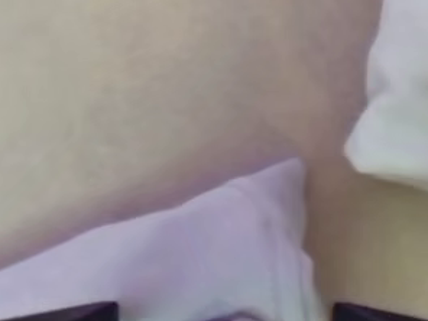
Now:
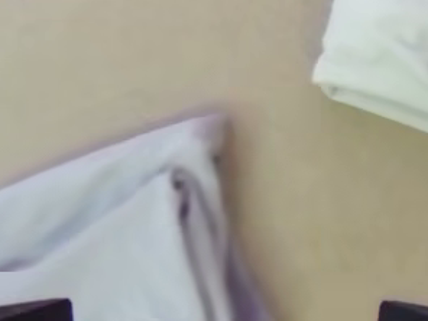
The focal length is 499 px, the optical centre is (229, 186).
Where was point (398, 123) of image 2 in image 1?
out of view
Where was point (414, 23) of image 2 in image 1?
out of view
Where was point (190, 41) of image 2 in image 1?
[50, 52]
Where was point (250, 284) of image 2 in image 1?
out of view
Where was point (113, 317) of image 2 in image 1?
out of view
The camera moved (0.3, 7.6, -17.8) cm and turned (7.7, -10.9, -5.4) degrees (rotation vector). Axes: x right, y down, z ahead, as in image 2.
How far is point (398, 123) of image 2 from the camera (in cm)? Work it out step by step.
In image 1: out of view, so can't triangulate
Depth ≈ 30.5 cm
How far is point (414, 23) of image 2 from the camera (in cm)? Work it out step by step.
In image 1: out of view, so can't triangulate
Depth ≈ 25.7 cm
